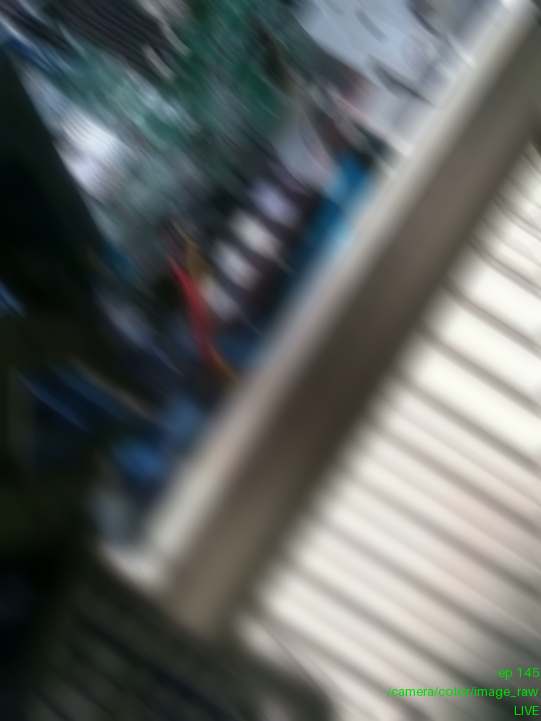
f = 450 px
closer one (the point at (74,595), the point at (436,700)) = the point at (74,595)
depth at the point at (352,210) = 6.9 in
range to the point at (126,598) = 12.0 in
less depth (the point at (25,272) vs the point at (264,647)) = the point at (25,272)
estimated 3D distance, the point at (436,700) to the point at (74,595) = 13.7 in
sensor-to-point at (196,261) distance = 5.7 in
